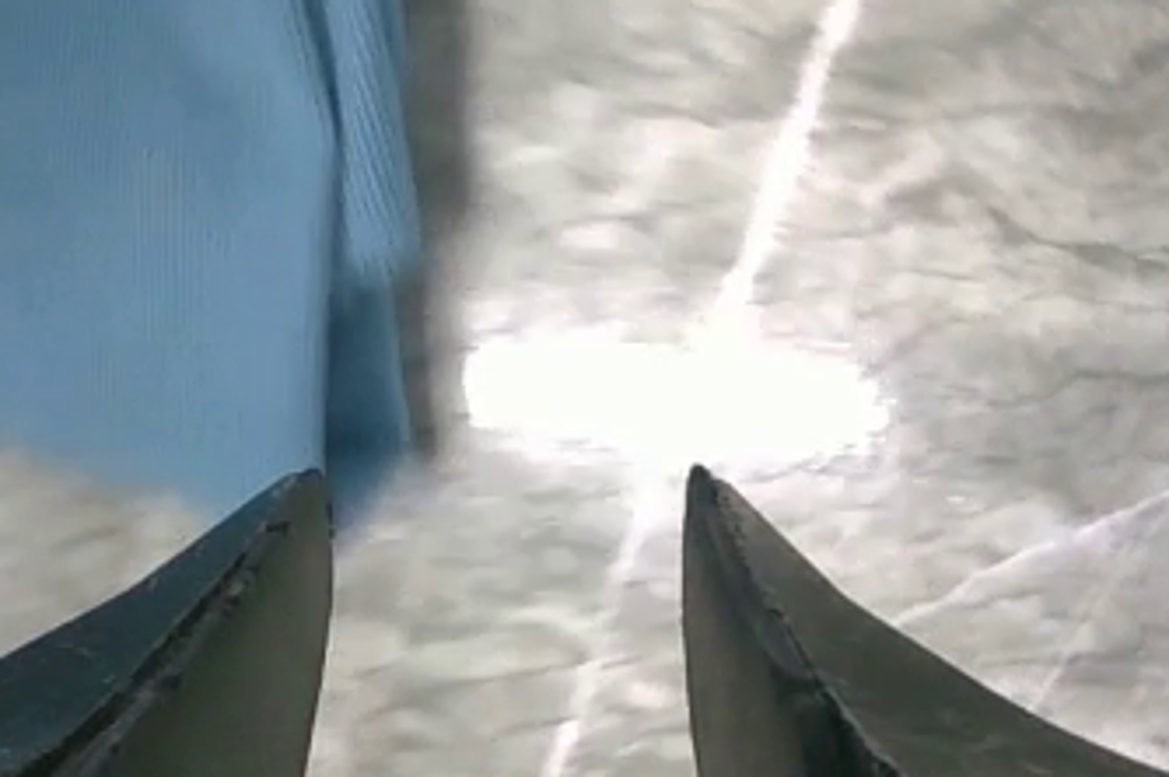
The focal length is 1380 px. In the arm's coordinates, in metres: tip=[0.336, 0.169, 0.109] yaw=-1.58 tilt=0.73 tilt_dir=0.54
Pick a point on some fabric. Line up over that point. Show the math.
Fabric: pixel (19, 152)
Spot straight below the gripper: (770, 301)
Error right in the image ≈ -0.143 m
Error up in the image ≈ 0.021 m
Image right, in the arm's axes = (cos(yaw), sin(yaw)) = (cos(-1.58), sin(-1.58)) = (-0.009, -1.000)
Image up, in the arm's axes = (-sin(yaw), cos(yaw)) = (1.000, -0.009)
Move = error right × image right + error up × image up = -0.143 × (-0.009, -1.000) + 0.021 × (1.000, -0.009) = (0.022, 0.143) m
Goal = tip + move = (0.336, 0.169) + (0.022, 0.143) = (0.358, 0.312) m
Distance to move = √(0.022² + 0.143²) = 0.145 m
Lined up already (within 0.02 m)? 0.145 ≥ 0.02, so no
